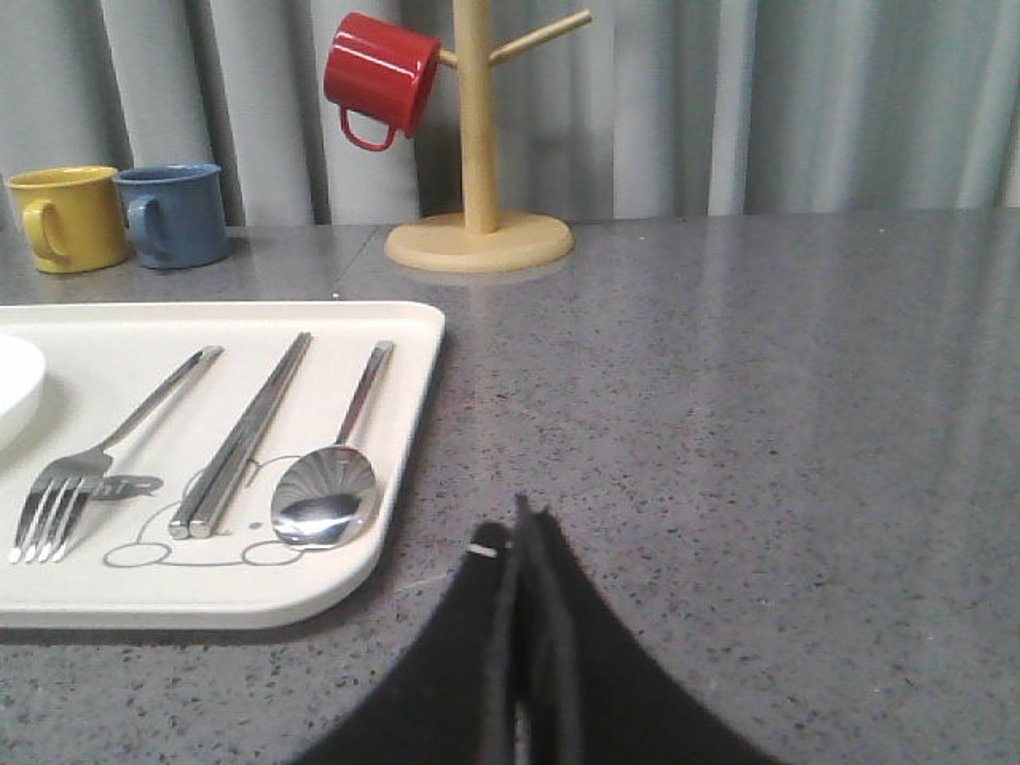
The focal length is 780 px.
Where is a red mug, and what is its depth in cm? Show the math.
Position in the image: (380, 64)
Edges: (325, 69), (425, 101)
Span in pixels = sqrt((425 - 325)**2 + (101 - 69)**2) = 105 px
True span ~ 7.3 cm
Depth = focal length * true span / span in pixels = 780 * 7.3 / 105 = 54.2 cm
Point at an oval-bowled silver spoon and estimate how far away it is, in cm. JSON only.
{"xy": [324, 506], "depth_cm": 28.1}
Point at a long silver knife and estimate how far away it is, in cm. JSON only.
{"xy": [207, 501], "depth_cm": 29.3}
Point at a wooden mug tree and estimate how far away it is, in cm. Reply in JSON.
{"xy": [475, 239], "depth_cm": 60.5}
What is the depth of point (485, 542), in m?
0.115
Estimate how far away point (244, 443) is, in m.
0.333
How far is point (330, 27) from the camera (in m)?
0.650
